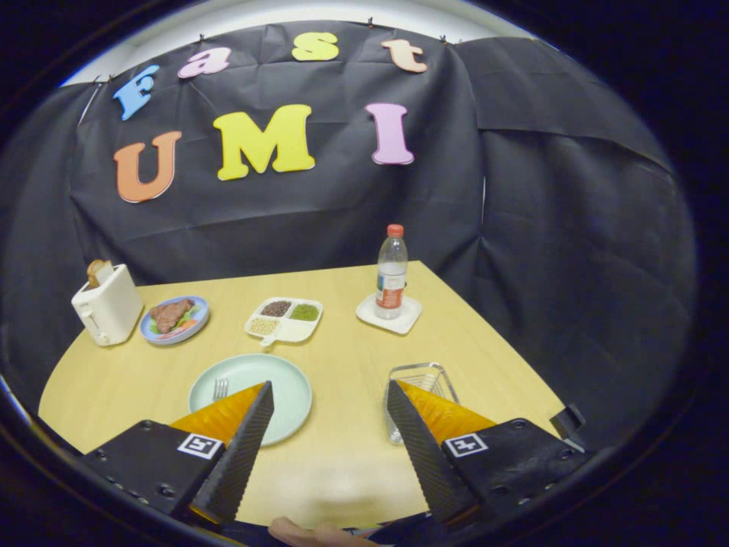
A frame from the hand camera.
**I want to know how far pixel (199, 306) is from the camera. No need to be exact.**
517 mm

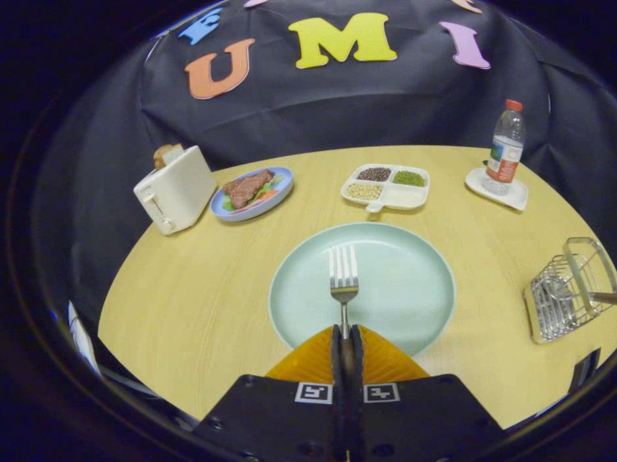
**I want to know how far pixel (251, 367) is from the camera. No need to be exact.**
182 mm

